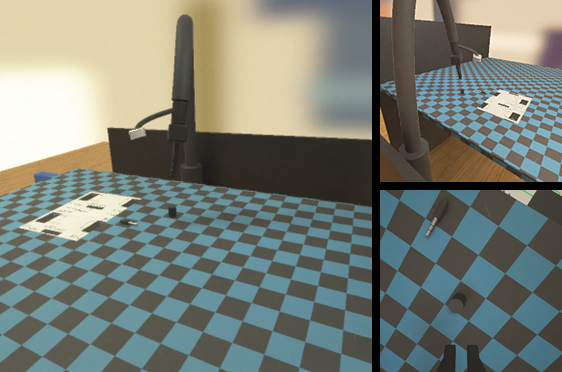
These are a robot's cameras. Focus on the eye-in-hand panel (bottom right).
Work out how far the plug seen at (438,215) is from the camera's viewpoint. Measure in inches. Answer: 7.8
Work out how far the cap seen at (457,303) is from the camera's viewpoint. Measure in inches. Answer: 7.9
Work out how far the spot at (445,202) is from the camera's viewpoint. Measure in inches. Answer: 7.7
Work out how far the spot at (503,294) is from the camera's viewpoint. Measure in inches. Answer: 8.8
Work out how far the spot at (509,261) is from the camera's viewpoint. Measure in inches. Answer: 8.4
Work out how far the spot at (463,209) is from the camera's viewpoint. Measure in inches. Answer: 8.1
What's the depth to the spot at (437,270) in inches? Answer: 8.9
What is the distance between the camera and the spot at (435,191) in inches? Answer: 8.0
